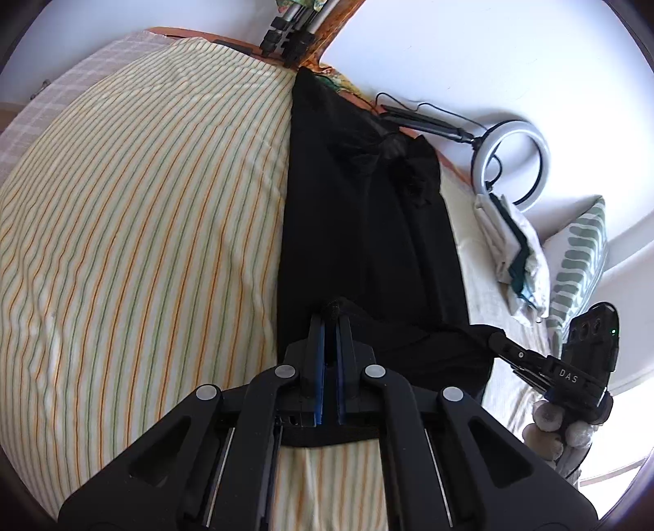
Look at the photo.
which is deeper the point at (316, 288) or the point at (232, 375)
the point at (316, 288)

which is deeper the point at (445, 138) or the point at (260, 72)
the point at (445, 138)

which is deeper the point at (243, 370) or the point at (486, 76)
the point at (486, 76)

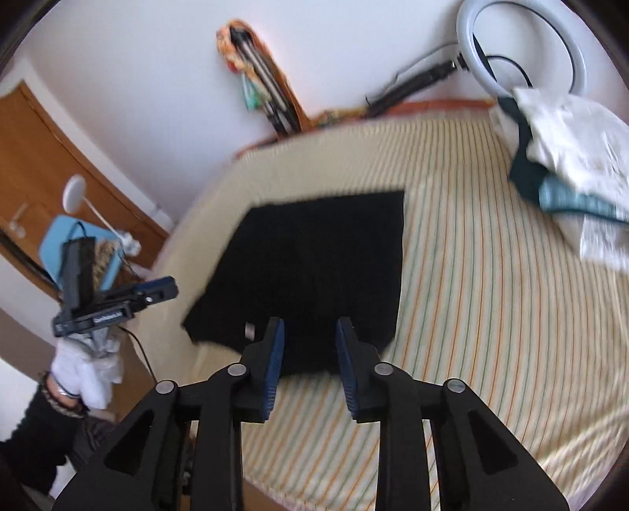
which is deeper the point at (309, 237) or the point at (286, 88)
the point at (286, 88)

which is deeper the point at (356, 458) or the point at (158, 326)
the point at (158, 326)

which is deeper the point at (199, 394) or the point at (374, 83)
the point at (374, 83)

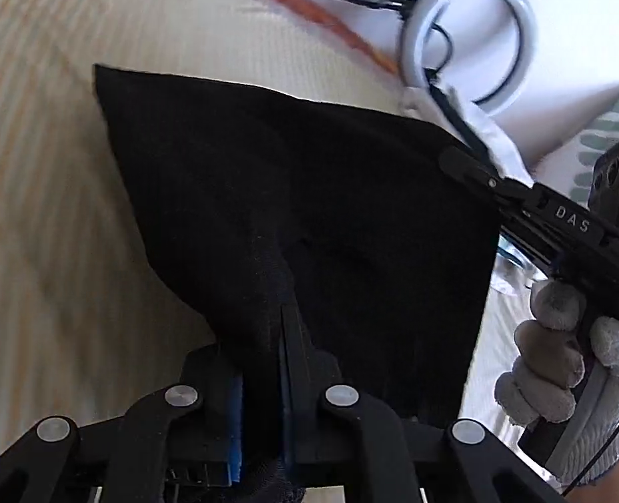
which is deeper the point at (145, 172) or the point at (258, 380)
the point at (145, 172)

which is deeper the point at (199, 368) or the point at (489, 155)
the point at (489, 155)

